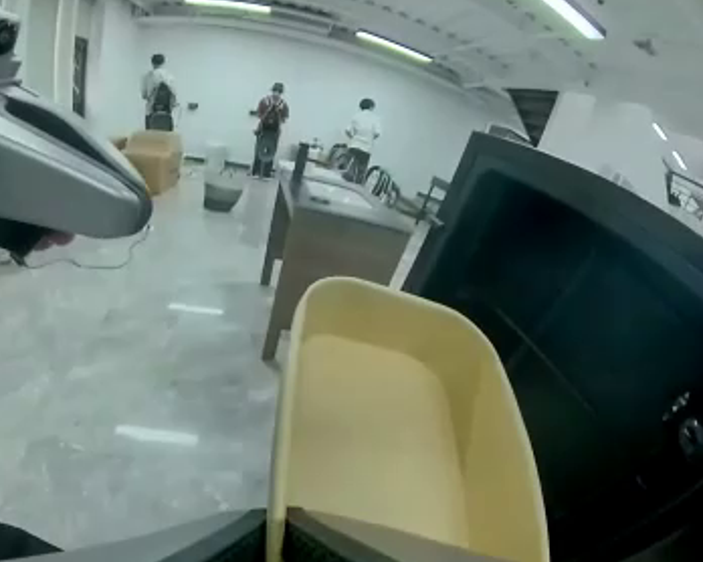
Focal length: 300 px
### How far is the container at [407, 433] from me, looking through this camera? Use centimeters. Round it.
15 centimeters

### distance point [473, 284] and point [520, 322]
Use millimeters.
74 millimeters

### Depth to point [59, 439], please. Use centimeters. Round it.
65 centimeters

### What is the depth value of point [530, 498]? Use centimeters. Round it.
12 centimeters

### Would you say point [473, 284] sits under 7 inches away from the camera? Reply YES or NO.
NO

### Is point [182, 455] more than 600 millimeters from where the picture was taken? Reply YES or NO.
YES

